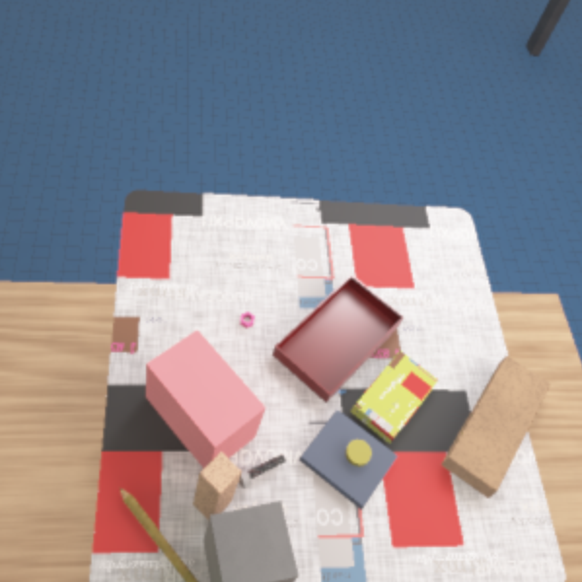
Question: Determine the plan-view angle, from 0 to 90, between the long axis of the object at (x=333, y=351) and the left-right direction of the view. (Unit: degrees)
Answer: 49

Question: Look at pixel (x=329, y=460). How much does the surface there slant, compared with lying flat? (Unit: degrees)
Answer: 0

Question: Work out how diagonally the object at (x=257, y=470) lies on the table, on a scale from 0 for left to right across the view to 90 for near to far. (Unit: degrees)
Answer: 30

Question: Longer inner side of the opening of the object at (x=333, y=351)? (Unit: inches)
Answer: 4

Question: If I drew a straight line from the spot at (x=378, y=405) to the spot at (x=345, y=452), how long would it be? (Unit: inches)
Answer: 2

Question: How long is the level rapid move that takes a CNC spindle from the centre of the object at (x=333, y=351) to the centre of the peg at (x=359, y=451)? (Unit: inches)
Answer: 4

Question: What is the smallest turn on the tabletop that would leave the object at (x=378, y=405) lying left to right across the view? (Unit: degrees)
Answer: 51

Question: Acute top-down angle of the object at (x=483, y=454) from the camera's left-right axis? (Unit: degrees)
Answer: 55

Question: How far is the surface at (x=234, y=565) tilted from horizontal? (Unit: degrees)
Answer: 0

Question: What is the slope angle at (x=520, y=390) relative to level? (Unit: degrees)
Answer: 0

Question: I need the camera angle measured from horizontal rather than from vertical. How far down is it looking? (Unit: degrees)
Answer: 56

